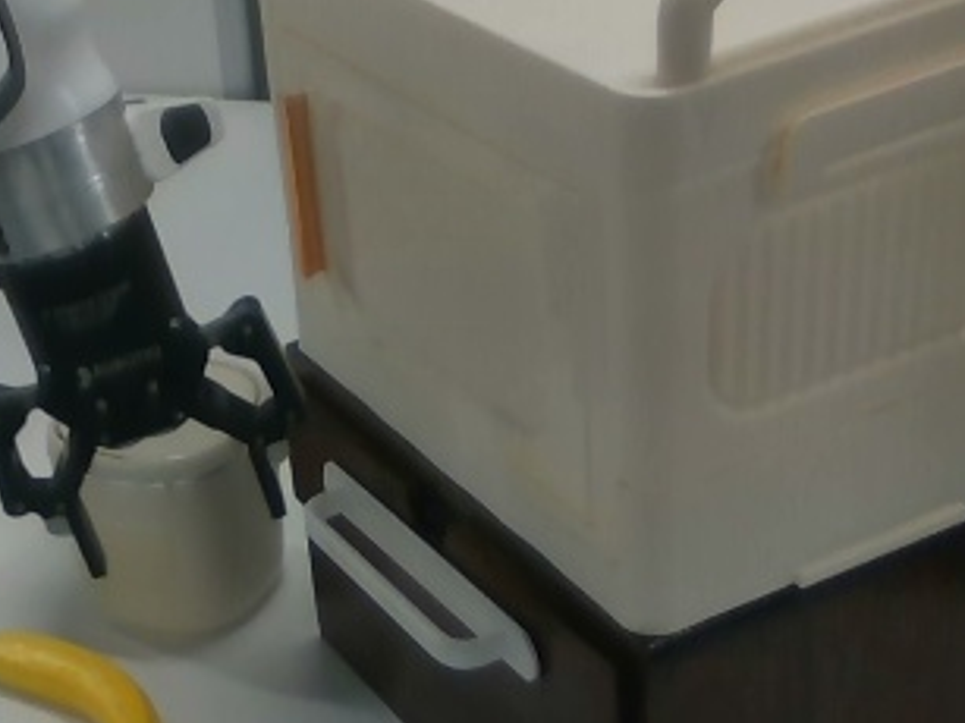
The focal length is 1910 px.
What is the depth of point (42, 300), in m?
0.832
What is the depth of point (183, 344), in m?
0.867
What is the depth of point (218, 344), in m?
0.875
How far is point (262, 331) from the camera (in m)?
0.866
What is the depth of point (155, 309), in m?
0.844
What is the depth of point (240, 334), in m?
0.866
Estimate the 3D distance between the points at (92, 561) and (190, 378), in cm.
10.4
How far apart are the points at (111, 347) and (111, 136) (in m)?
0.091
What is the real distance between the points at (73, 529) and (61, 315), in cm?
11.8
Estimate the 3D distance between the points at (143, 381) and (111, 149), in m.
0.111
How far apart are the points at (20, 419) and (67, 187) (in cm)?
12.9
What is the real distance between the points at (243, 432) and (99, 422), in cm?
6.8
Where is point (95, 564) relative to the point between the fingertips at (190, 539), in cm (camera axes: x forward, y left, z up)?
-0.9, 4.5, -1.2
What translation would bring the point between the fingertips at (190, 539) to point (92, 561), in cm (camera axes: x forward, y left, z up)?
-1.0, 4.7, -1.0
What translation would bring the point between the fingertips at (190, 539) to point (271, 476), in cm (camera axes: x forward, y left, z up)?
-2.4, -3.9, 3.0
